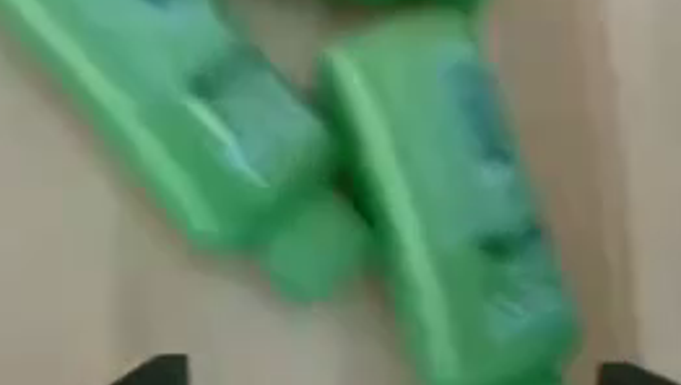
**Question:** At what distance from the camera does the surface at (531, 342) appear?
**Answer:** The depth is 179 mm.

**Question:** Find the depth of the surface at (450, 199).
**Answer:** Estimated at 177 mm.

**Question:** Depth of the surface at (74, 16) from the viewer?
**Answer:** It's 161 mm away.

**Question:** How far is the surface at (180, 19) away from the surface at (505, 334)?
**Answer:** My estimate is 93 mm.

